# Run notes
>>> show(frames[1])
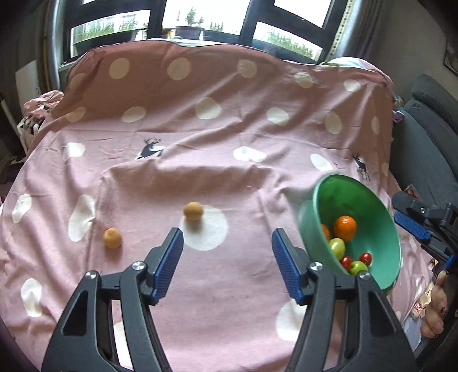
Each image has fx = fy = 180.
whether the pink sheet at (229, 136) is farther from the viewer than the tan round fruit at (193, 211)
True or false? True
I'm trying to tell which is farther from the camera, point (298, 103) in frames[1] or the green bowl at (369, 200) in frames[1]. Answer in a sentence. Checking point (298, 103) in frames[1] against the green bowl at (369, 200) in frames[1], the farther from the camera turns out to be point (298, 103) in frames[1].
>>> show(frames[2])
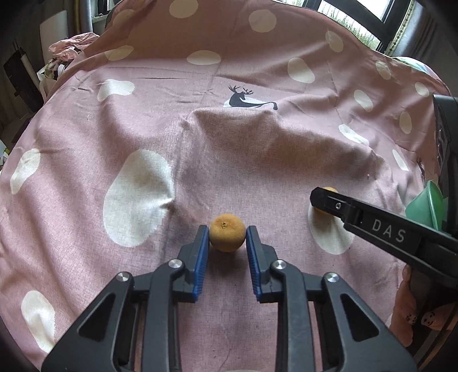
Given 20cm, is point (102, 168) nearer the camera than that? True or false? True
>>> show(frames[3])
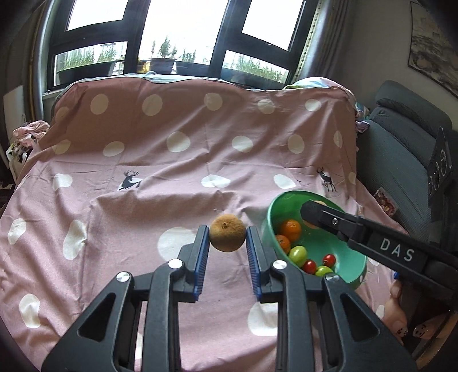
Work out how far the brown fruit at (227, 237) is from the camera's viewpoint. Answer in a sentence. From where the picture was taken, the brown fruit at (227, 237) is about 12cm away.
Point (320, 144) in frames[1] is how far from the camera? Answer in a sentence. Along the camera's viewing axis, point (320, 144) in frames[1] is 46cm out.
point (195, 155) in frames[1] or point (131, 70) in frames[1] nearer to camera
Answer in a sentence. Checking point (195, 155) in frames[1] against point (131, 70) in frames[1], the one with less depth is point (195, 155) in frames[1].
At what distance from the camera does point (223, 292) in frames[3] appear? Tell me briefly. Point (223, 292) in frames[3] is at a depth of 22cm.
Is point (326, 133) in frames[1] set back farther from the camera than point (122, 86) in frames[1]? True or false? True
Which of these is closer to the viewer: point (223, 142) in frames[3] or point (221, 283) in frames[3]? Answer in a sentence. Between point (223, 142) in frames[3] and point (221, 283) in frames[3], the one more in the foreground is point (221, 283) in frames[3].
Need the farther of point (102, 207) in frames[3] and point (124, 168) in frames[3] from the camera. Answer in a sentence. Between point (102, 207) in frames[3] and point (124, 168) in frames[3], the greater distance from the camera belongs to point (124, 168) in frames[3].
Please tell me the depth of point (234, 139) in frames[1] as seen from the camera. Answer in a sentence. In camera coordinates, point (234, 139) in frames[1] has a depth of 38cm.
